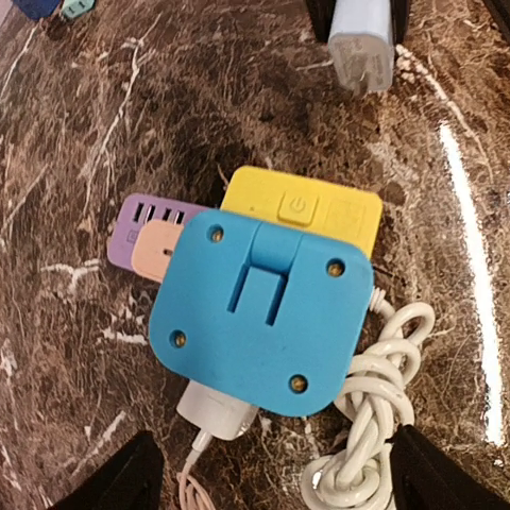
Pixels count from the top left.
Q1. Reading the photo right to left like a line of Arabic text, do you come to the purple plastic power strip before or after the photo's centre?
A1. After

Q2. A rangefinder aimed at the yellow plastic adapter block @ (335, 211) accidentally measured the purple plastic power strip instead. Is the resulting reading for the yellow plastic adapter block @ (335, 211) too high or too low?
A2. Too high

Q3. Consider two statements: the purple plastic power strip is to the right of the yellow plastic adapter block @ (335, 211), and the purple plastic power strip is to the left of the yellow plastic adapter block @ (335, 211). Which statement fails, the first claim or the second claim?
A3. The first claim

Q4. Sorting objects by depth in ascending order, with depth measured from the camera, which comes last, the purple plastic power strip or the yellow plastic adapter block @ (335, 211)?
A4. The purple plastic power strip

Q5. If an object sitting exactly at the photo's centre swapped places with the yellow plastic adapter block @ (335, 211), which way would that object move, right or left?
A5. Right

